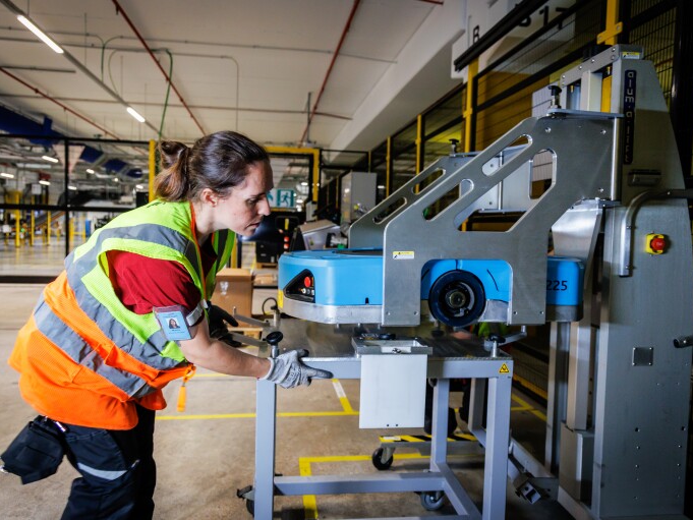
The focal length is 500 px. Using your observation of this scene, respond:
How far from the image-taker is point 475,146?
4788mm

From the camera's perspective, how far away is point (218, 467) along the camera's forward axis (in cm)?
292

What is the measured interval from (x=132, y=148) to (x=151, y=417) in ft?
65.3

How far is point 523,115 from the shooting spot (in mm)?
4167

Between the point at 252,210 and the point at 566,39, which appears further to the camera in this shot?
the point at 566,39

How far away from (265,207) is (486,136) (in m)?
3.54

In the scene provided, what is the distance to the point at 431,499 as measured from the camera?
2.51m

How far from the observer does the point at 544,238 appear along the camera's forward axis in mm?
1739

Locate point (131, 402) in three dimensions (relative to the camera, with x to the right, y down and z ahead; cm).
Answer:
(-68, 45, 155)

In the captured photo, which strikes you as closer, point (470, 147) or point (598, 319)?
point (598, 319)

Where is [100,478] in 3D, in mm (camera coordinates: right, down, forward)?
(-756, 671, 1509)

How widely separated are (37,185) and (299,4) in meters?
19.1

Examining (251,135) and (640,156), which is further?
(251,135)

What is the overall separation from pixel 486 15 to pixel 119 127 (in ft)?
47.1

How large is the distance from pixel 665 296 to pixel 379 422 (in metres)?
1.32

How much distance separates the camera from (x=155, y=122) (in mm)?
15530

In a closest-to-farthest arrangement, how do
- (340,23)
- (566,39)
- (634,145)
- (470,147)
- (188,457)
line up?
(634,145)
(188,457)
(566,39)
(470,147)
(340,23)

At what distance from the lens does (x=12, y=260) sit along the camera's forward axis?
49.9ft

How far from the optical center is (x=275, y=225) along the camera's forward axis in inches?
351

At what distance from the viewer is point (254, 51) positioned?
9195mm

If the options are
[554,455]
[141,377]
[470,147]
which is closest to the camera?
[141,377]

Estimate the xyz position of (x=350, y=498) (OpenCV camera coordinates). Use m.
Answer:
(0.02, 1.27, 2.64)

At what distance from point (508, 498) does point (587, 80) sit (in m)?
2.11
